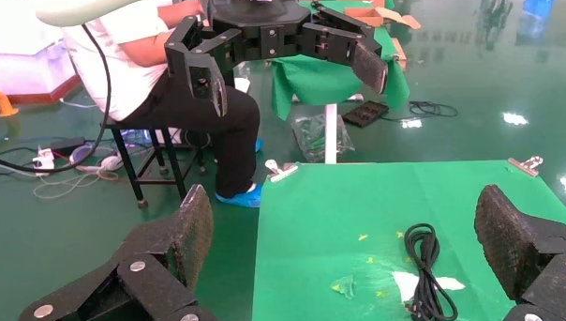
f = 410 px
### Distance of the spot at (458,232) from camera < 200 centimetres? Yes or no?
yes

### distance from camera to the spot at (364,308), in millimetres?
608

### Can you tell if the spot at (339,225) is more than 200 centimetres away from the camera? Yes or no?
no

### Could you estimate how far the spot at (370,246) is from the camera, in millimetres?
716

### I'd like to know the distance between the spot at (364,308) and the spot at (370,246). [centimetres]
13.4

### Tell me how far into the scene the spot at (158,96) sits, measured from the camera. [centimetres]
116.3

